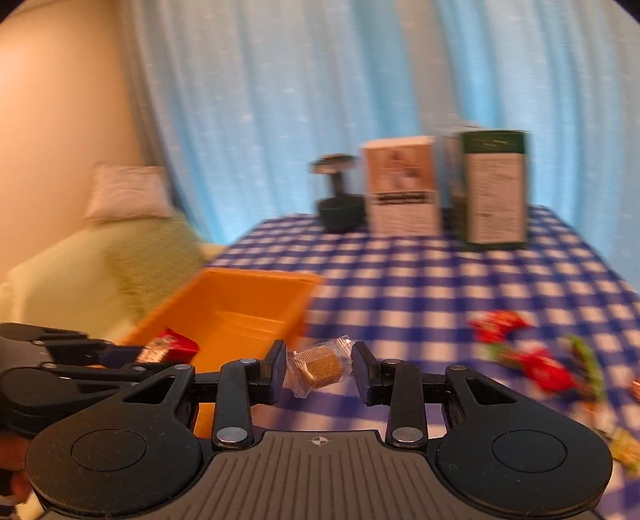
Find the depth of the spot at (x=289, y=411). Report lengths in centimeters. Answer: 27.7 centimeters
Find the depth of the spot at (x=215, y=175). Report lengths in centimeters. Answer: 123.6 centimeters
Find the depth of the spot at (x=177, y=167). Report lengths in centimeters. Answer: 129.0 centimeters
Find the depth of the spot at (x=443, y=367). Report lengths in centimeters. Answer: 28.3 centimeters
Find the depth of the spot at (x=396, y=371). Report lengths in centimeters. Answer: 9.0 centimeters
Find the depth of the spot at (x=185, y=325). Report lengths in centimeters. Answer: 40.1 centimeters
